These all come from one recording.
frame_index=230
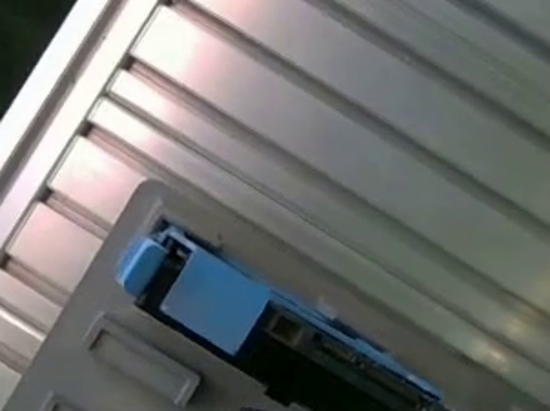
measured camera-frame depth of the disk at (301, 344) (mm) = 217
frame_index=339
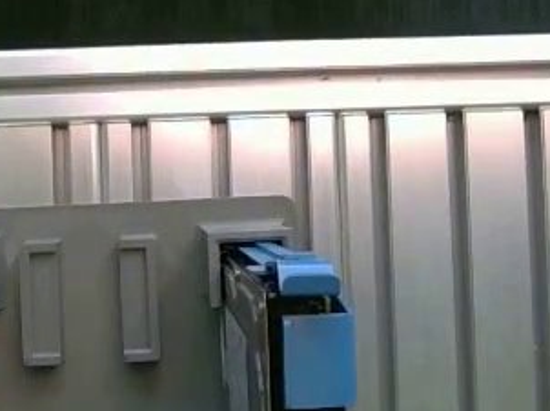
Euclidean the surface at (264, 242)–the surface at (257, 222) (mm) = 32
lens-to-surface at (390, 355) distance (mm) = 374
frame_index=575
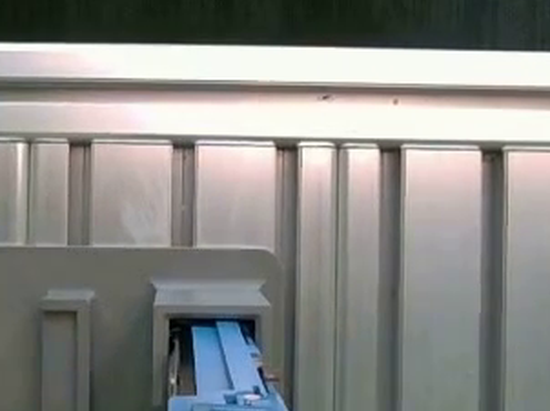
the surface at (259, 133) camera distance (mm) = 278
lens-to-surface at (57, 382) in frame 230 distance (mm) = 348
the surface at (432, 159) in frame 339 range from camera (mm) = 376
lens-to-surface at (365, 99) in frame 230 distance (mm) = 375
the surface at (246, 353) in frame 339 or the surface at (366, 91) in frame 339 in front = surface at (246, 353) in frame 339
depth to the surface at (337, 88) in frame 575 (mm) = 284
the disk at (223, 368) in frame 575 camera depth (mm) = 191
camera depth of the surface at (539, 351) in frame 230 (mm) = 389
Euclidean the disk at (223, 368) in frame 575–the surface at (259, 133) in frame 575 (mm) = 113
